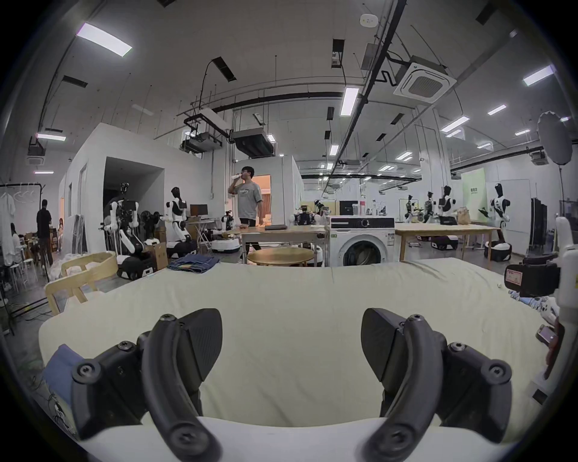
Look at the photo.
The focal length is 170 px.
Question: Could you check if point [155, 220] is closer to the camera than 8 m?
Answer: yes

Question: Could you estimate how far point [433, 245] is from the camera?
Answer: 3.30 m

Question: Depth reading at point [284, 179]?
Answer: 6.30 m

Question: Tell me how far into the scene point [162, 129] sits, measured from the camera.
Answer: 4.62 m

Question: Estimate the real-world distance between point [224, 311] and point [155, 220].
Answer: 4.27 m

Question: Tell me the distance between the camera and point [352, 300].
Answer: 0.56 m

